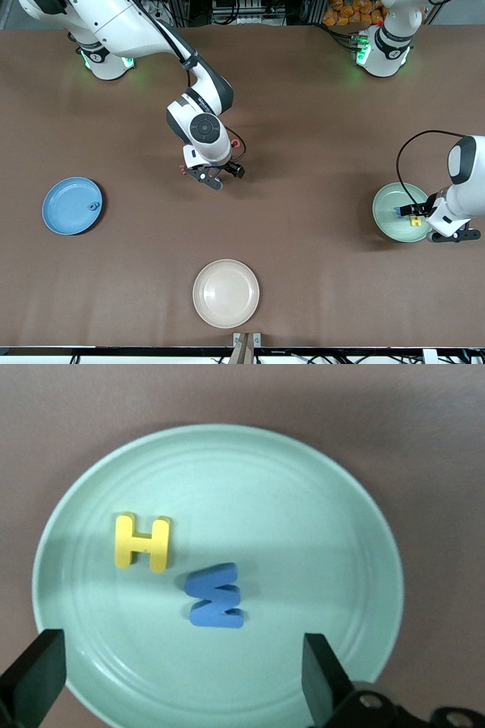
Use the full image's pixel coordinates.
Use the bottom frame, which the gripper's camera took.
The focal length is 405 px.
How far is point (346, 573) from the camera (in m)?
0.228
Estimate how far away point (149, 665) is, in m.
0.252
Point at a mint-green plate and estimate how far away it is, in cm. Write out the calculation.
Location: (332, 516)
Opposite edges: (32, 584), (403, 584)
Size in pixels = 403 - 32 = 371 px
Physical size: about 19.8 cm
Depth = focal length * physical size / size in pixels = 405 * 19.8 / 371 = 21.6 cm
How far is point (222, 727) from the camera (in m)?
0.251
